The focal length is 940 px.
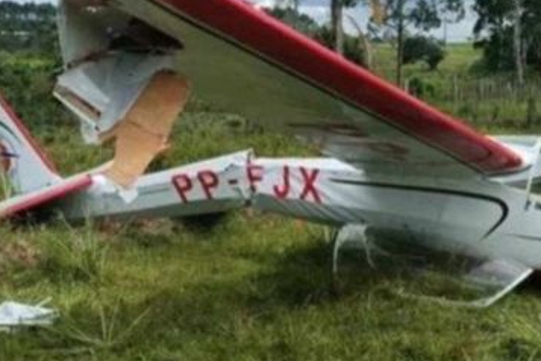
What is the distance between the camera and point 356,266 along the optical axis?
675 centimetres

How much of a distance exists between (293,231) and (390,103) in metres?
3.83

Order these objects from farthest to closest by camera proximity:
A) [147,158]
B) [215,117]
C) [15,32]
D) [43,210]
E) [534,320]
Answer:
[15,32], [215,117], [43,210], [534,320], [147,158]

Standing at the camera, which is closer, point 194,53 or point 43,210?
point 194,53

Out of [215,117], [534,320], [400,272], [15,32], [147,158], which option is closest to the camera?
[147,158]

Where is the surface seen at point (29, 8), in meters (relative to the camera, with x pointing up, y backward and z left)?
(9.07, -50.20, 12.68)

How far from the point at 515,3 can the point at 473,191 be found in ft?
97.2

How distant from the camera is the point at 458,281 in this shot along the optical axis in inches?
242

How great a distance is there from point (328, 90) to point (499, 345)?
5.38ft

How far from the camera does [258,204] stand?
7.36 meters

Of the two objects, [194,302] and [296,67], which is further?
[194,302]

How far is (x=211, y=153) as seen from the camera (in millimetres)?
13485

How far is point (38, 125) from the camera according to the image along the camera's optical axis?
25.4 meters

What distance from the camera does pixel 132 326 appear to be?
17.4 ft

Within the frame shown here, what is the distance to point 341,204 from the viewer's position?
22.6ft

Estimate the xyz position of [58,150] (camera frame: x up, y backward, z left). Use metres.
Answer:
(0.47, -15.04, 3.35)

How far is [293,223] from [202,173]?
3.80 feet

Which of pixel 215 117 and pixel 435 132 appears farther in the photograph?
pixel 215 117

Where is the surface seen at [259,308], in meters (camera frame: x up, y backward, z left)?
(-0.80, -5.92, 0.07)

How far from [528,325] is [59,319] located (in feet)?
8.69

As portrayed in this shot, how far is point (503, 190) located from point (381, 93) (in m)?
1.78

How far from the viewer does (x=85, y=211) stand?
9052mm

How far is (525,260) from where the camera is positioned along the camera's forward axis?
20.5ft
